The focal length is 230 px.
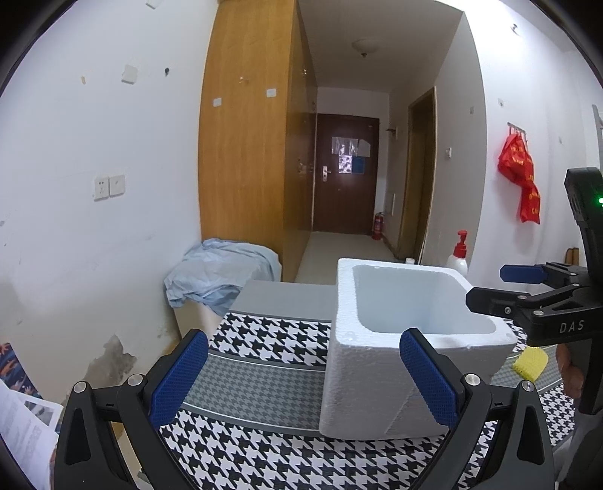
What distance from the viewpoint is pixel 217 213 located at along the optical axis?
57.02 inches

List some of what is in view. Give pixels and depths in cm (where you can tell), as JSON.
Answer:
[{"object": "box", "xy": [377, 377], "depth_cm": 16.0}, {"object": "yellow sponge", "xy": [530, 362]}]

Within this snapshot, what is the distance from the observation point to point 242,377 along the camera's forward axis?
303mm

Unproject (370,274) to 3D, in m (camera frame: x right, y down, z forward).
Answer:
(0.088, 0.016, 0.298)

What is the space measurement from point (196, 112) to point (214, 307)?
121.4 cm

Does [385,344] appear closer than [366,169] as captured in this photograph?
Yes

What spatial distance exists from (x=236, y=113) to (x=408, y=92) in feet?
7.787

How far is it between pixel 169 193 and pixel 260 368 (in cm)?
115.2

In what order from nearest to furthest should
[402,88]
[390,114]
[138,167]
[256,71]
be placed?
[138,167], [256,71], [402,88], [390,114]

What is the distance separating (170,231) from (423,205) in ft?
7.796

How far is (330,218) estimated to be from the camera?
389.2 centimetres

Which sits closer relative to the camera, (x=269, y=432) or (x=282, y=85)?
(x=269, y=432)

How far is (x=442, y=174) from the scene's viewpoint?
1641 mm

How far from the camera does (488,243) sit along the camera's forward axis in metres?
1.189

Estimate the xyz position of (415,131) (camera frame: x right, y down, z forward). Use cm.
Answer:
(135.0, -156.7, 223.4)

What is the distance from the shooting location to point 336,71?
7.984 feet

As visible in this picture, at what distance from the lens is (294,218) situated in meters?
1.858

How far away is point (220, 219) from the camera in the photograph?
1460 mm
